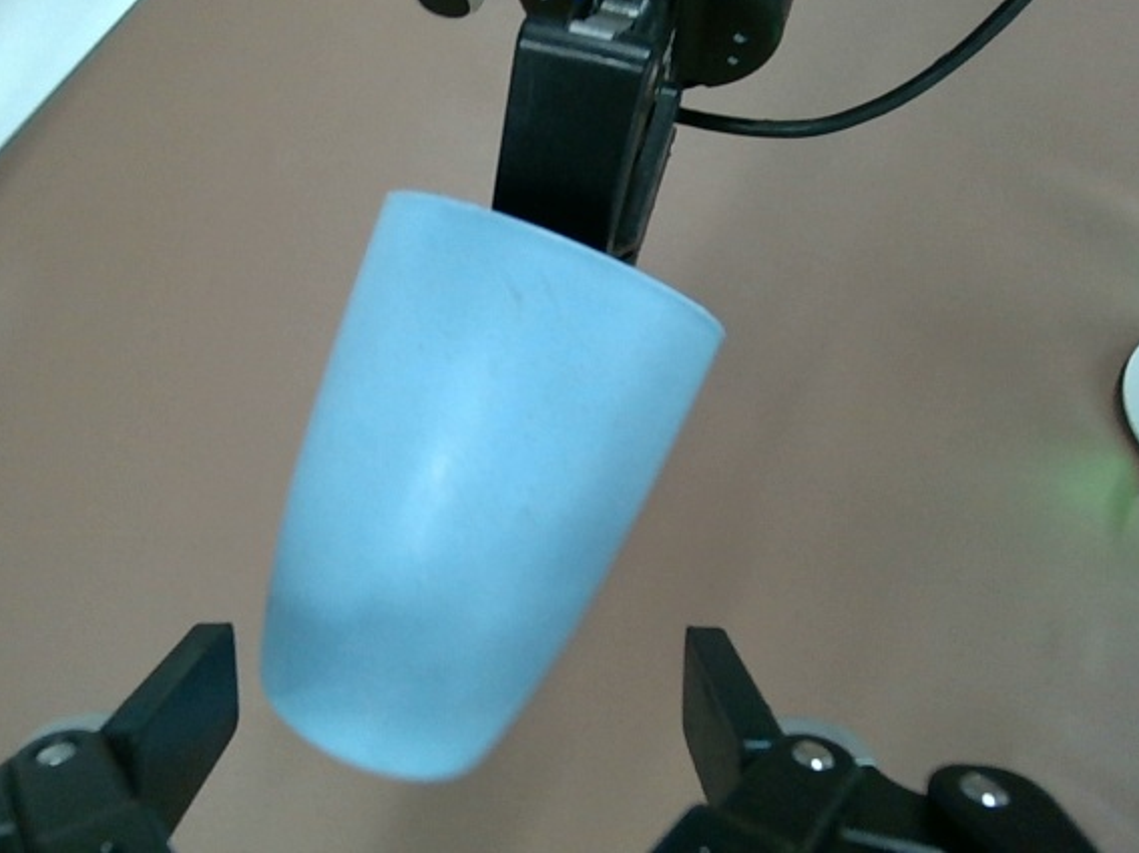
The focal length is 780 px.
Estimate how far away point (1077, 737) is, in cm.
59.9
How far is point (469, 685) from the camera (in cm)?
16.2
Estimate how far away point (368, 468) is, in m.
0.16
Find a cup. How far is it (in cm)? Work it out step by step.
Position in the image: (513, 380)
Opposite edges: (356, 763), (566, 239)
Size in the image = √((566 − 356)² + (763 − 239)²) = 565 px
Actual size ≈ 11.6 cm
Depth = focal length × actual size / size in the image = 780 × 11.6 / 565 = 16.0 cm
